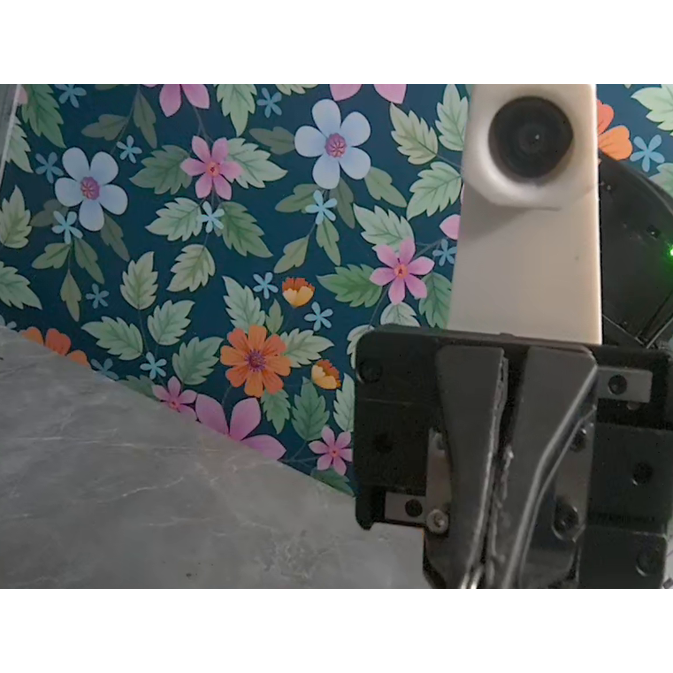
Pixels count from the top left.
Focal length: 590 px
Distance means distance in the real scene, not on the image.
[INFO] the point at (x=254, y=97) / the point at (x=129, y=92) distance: 14.4 cm
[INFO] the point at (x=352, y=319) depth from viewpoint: 73.3 cm
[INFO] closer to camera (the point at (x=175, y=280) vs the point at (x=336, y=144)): the point at (x=336, y=144)
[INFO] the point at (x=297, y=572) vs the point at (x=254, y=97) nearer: the point at (x=297, y=572)
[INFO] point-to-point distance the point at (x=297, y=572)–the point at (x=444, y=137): 44.4 cm
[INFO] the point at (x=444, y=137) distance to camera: 64.4 cm
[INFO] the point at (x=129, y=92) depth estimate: 74.6 cm
